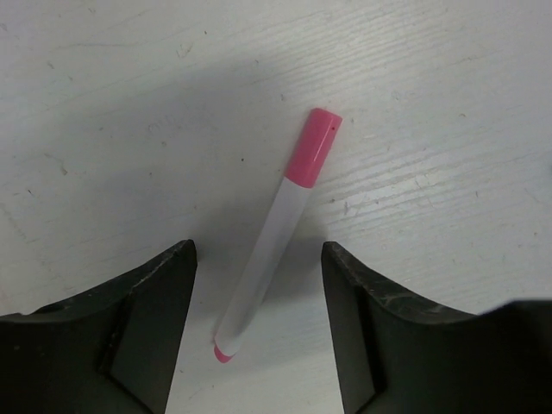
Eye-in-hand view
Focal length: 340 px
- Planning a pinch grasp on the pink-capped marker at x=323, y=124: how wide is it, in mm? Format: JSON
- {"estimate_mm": 13}
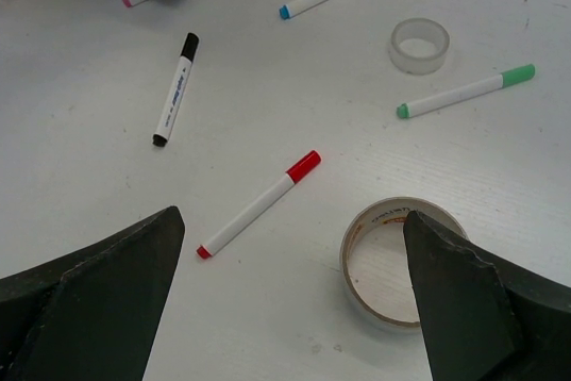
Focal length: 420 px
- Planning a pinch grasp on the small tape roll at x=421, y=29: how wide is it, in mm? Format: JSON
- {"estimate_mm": 51}
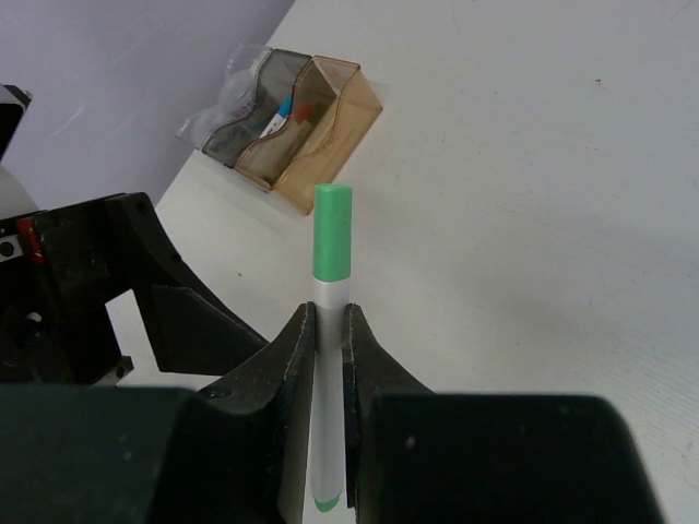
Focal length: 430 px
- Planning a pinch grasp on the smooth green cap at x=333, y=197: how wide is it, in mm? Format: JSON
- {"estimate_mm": 11}
